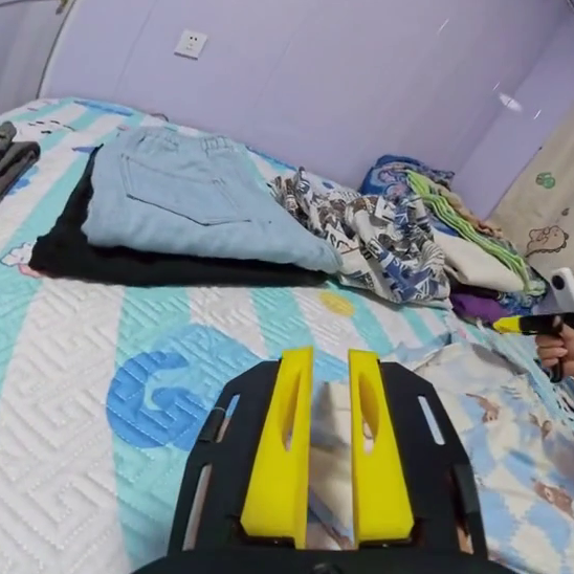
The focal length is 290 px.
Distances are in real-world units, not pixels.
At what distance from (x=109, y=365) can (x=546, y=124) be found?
213.7 centimetres

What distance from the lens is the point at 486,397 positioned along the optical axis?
40.0cm

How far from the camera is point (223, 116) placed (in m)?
1.253

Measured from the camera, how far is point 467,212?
1306mm

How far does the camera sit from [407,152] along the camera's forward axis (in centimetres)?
157.6

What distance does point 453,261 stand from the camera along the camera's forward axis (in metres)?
0.767

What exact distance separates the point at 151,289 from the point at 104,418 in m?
0.166

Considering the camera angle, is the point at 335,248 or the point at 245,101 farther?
the point at 245,101

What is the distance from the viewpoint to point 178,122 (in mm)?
1209

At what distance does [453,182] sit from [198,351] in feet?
6.378

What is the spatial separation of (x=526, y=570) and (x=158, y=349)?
0.433 metres

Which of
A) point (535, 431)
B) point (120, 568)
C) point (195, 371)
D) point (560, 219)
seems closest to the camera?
point (120, 568)

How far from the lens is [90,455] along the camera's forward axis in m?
0.148

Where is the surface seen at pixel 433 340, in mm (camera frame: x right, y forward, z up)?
(281, 514, -97)

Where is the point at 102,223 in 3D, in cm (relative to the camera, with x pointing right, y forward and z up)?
(-19.3, 28.0, 7.3)

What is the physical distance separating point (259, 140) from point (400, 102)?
777mm

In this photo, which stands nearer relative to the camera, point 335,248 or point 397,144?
point 335,248

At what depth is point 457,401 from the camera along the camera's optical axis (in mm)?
351

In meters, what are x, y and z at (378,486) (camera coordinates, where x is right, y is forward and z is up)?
(0.022, 0.059, -0.049)

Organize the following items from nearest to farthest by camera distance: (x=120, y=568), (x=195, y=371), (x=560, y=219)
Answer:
(x=120, y=568)
(x=195, y=371)
(x=560, y=219)

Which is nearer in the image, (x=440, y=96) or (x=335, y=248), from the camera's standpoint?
(x=335, y=248)

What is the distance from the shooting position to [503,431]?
33.7 centimetres

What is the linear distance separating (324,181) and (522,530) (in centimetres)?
145.8
